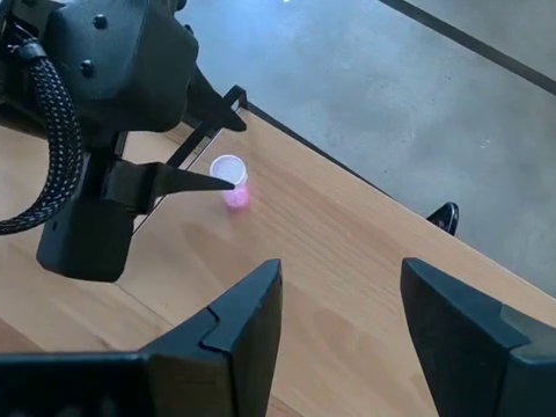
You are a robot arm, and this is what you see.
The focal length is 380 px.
Taking depth into account, pixel (309, 213) and pixel (251, 218) are 0.05 metres apart.
From the lens, pixel (309, 213) is about 0.34 metres away.
Pixel (8, 206) lies at roughly 0.51 metres from the camera.
Measured in 3D, the distance from pixel (41, 55) to pixel (547, 134) is 1.82 metres.
Pixel (366, 284) sits 0.32 metres from the camera.
In camera coordinates, pixel (41, 55) has a depth of 0.18 metres.
As for pixel (251, 218) and pixel (61, 168), the farther away is pixel (251, 218).
